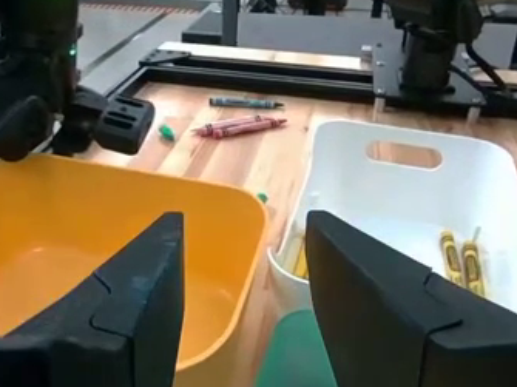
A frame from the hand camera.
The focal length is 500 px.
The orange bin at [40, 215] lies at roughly 371 mm from the camera.
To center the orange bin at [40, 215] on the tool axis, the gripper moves 132 mm to the left and 116 mm down.
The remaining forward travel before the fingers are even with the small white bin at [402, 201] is 268 mm.
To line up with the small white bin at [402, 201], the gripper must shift right.
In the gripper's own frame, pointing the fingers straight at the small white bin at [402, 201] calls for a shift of 148 mm to the right and 120 mm down.
